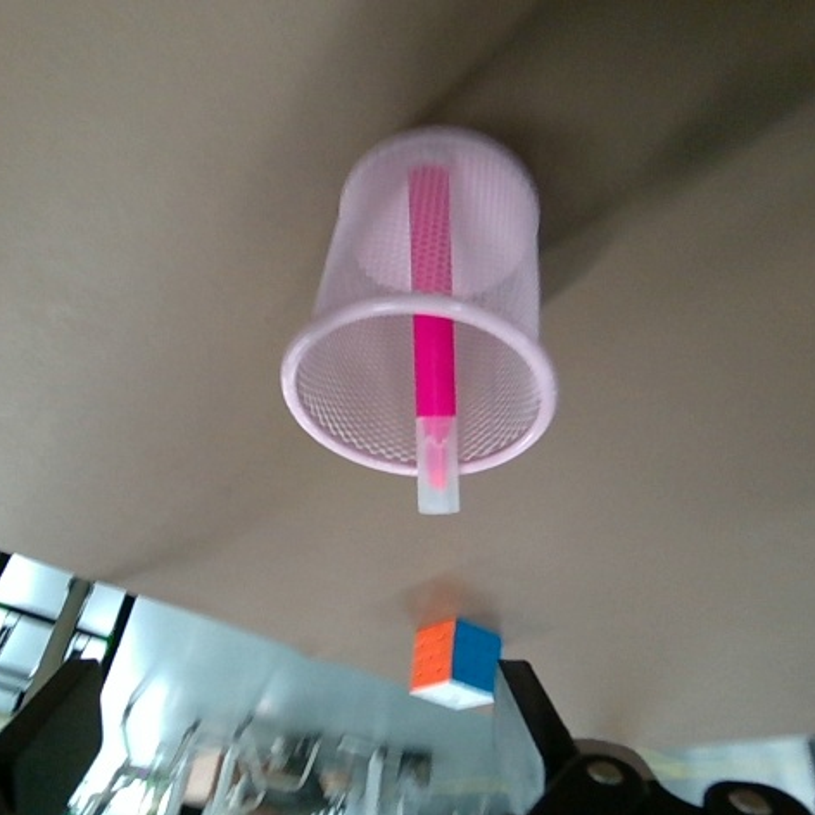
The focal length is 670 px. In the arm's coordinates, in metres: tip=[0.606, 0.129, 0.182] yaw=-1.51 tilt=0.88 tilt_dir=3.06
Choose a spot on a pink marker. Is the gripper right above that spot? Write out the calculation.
Pink marker: at (432, 330)
Spot straight below the gripper: (388, 206)
Gap right in the image ≈ 0.023 m
Gap up in the image ≈ 0.000 m
Image right, in the arm's axes = (cos(yaw), sin(yaw)) = (cos(-1.51), sin(-1.51)) = (0.061, -0.998)
Image up, in the arm's axes = (-sin(yaw), cos(yaw)) = (0.998, 0.061)
Move = gap right × image right + gap up × image up = 0.023 × (0.061, -0.998) + 0.000 × (0.998, 0.061) = (0.001, -0.023) m
New position = tip + move = (0.606, 0.129) + (0.001, -0.023) = (0.607, 0.106) m
Distance to move = √(0.001² + (-0.023)²) = 0.023 m
Lined up (within 0.02 m)? 0.023 ≥ 0.02, so no
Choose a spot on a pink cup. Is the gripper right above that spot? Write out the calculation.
Pink cup: at (354, 278)
Spot straight below the gripper: (388, 206)
Gap right in the image ≈ -0.002 m
Gap up in the image ≈ 0.029 m, after correcting for the viewing angle (in raw pixels, the point is below the landing spot)
Image right, in the arm's axes = (cos(yaw), sin(yaw)) = (cos(-1.51), sin(-1.51)) = (0.061, -0.998)
Image up, in the arm's axes = (-sin(yaw), cos(yaw)) = (0.998, 0.061)
Move = gap right × image right + gap up × image up = -0.002 × (0.061, -0.998) + 0.029 × (0.998, 0.061) = (0.029, 0.004) m
New position = tip + move = (0.606, 0.129) + (0.029, 0.004) = (0.635, 0.133) m
Distance to move = √(0.029² + 0.004²) = 0.029 m
Lined up (within 0.02 m)? 0.029 ≥ 0.02, so no
